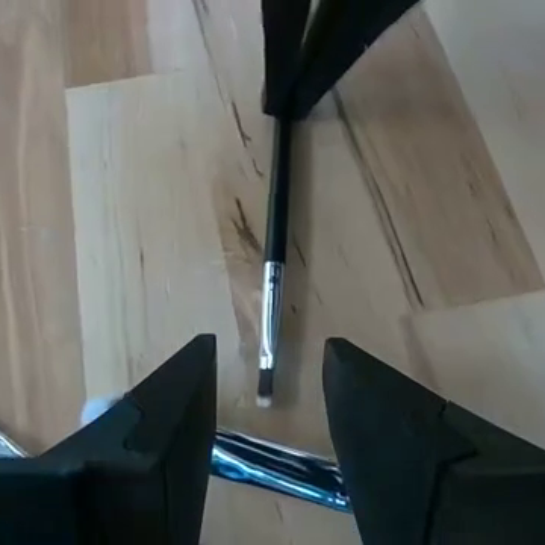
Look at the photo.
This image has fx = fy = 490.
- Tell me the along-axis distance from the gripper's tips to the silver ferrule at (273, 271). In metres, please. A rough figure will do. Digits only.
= 0.04
